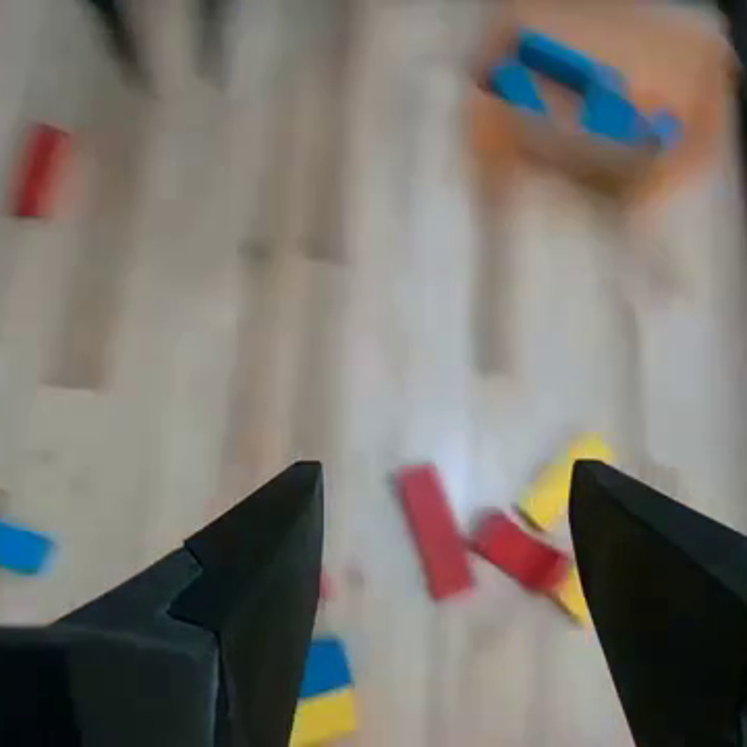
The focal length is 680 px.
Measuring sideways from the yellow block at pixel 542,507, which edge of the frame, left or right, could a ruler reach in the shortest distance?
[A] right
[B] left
A
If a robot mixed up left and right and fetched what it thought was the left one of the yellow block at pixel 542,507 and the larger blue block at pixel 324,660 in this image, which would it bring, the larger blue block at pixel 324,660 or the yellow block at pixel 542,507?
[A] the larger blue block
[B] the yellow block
B
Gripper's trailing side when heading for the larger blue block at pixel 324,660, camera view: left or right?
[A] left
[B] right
B
